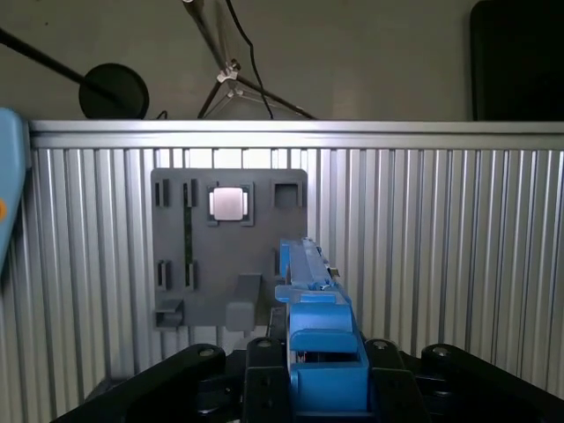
Q1. Depth estimate for the disk, please. Use inches. Return JSON.
A1. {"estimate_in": 5.9}

